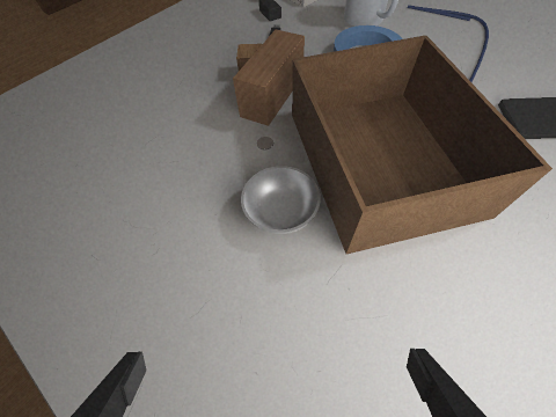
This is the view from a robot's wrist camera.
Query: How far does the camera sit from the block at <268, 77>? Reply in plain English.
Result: The block at <268, 77> sits 0.386 m from the camera.
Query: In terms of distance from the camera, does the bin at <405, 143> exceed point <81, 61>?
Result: no
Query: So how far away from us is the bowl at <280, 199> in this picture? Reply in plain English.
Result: Relative to the camera, the bowl at <280, 199> sits at a depth of 0.359 m.
